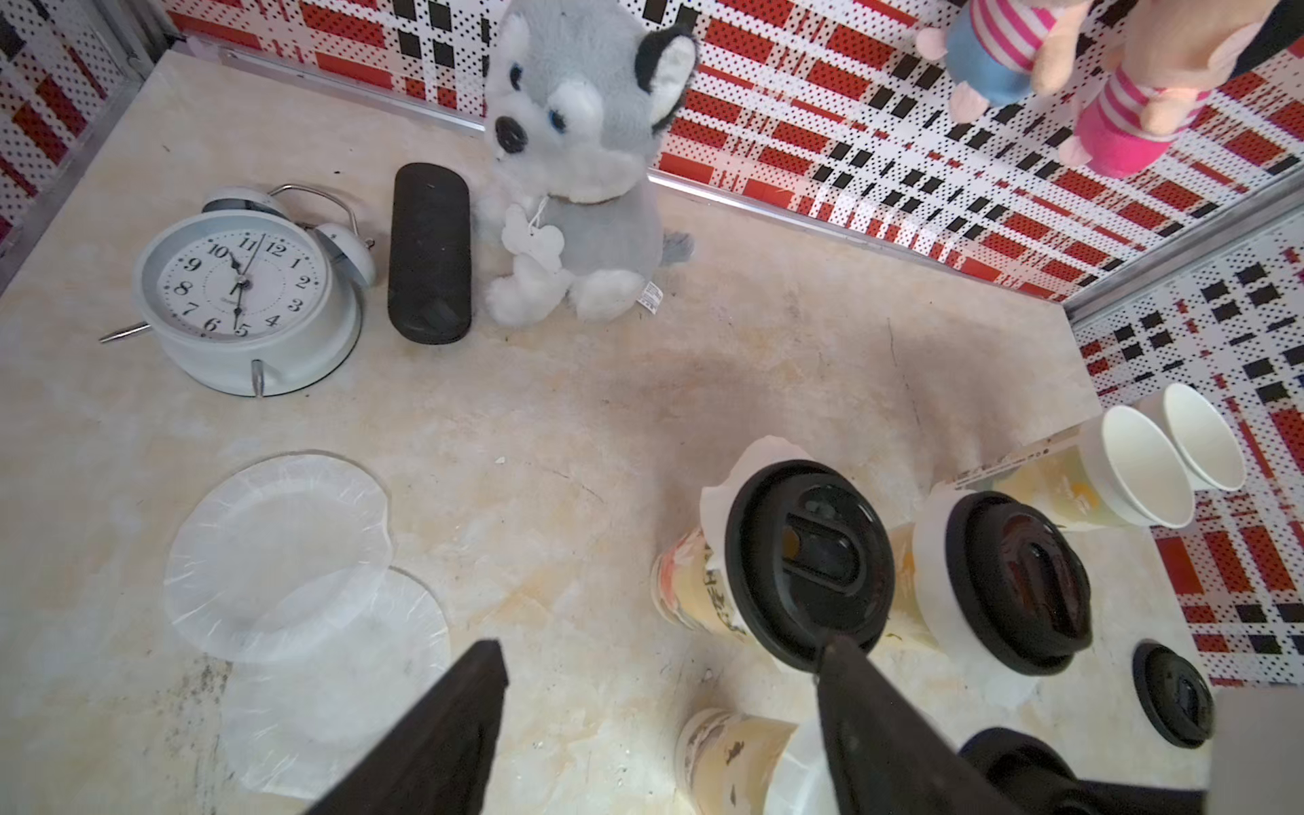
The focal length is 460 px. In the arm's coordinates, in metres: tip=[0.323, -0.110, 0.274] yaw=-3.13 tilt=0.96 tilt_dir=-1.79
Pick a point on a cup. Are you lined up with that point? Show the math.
Cup: at (1102, 473)
Going straight down, the gripper lands at: (538, 648)
Offset right in the picture: about 0.373 m
Offset up in the picture: about 0.107 m
Picture right, in the arm's axes = (cos(yaw), sin(yaw)) = (cos(-3.13), sin(-3.13)) = (-1.000, -0.012)
Picture up, in the arm's axes = (-sin(yaw), cos(yaw)) = (0.012, -1.000)
Move = offset right * picture right + offset up * picture up = 0.373 * (-1.000, -0.012) + 0.107 * (0.012, -1.000) = (-0.372, -0.111) m
Target = tip + move = (0.323, -0.110) + (-0.372, -0.111) = (-0.049, -0.221) m
Length of the move = sqrt((-0.372)^2 + (-0.111)^2) = 0.388 m
Lined up (within 0.02 m)? 0.388 >= 0.02, so no
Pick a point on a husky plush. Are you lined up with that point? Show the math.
Husky plush: at (586, 83)
Going straight down, the gripper lands at: (538, 648)
Offset right in the picture: about -0.024 m, ignoring height (the point only appears right of the landing spot because of the viewpoint)
Offset up in the picture: about 0.265 m
Picture right, in the arm's axes = (cos(yaw), sin(yaw)) = (cos(-3.13), sin(-3.13)) = (-1.000, -0.012)
Picture up, in the arm's axes = (-sin(yaw), cos(yaw)) = (0.012, -1.000)
Move = offset right * picture right + offset up * picture up = -0.024 * (-1.000, -0.012) + 0.265 * (0.012, -1.000) = (0.027, -0.265) m
Target = tip + move = (0.323, -0.110) + (0.027, -0.265) = (0.350, -0.375) m
Length of the move = sqrt(0.027^2 + (-0.265)^2) = 0.266 m
Lined up (within 0.02 m)? 0.266 >= 0.02, so no
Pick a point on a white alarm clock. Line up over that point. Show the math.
White alarm clock: at (242, 284)
Going straight down, the gripper lands at: (538, 648)
Offset right in the picture: about -0.220 m
Offset up in the picture: about 0.202 m
Picture right, in the arm's axes = (cos(yaw), sin(yaw)) = (cos(-3.13), sin(-3.13)) = (-1.000, -0.012)
Picture up, in the arm's axes = (-sin(yaw), cos(yaw)) = (0.012, -1.000)
Move = offset right * picture right + offset up * picture up = -0.220 * (-1.000, -0.012) + 0.202 * (0.012, -1.000) = (0.222, -0.199) m
Target = tip + move = (0.323, -0.110) + (0.222, -0.199) = (0.545, -0.309) m
Length of the move = sqrt(0.222^2 + (-0.199)^2) = 0.298 m
Already lined up (within 0.02 m)? 0.298 >= 0.02, so no
